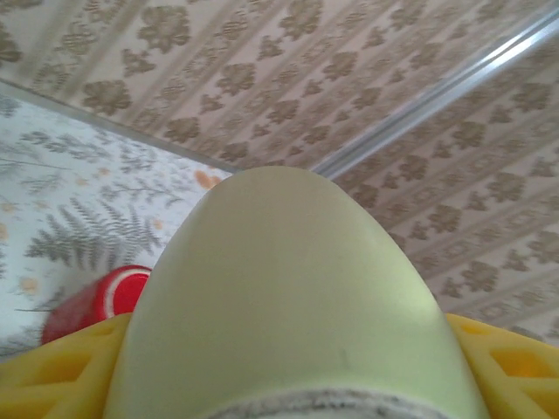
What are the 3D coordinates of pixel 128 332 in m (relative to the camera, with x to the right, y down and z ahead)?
(-0.035, 0.028, 0.077)

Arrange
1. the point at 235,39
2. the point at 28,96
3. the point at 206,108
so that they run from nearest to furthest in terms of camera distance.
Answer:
the point at 28,96
the point at 235,39
the point at 206,108

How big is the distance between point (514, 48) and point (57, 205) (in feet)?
2.90

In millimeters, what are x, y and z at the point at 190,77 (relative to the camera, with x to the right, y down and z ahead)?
(-138, -200, 511)

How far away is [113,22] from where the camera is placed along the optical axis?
40.1 centimetres

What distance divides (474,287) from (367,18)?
0.57m

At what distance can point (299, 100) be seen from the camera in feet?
2.14

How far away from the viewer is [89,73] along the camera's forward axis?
445mm

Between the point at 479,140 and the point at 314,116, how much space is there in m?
0.37

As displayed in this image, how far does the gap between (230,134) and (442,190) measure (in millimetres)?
489

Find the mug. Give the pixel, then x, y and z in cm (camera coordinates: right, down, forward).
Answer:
[288, 297], at (0.1, 1.7, 6.5)

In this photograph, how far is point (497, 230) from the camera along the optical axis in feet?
2.31

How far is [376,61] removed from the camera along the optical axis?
0.64 meters

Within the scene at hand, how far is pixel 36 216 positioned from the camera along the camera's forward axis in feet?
1.12

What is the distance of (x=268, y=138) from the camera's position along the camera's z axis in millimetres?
724

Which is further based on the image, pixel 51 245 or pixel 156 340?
pixel 51 245

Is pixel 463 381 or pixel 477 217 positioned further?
pixel 477 217

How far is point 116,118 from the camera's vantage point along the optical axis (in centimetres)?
52.6
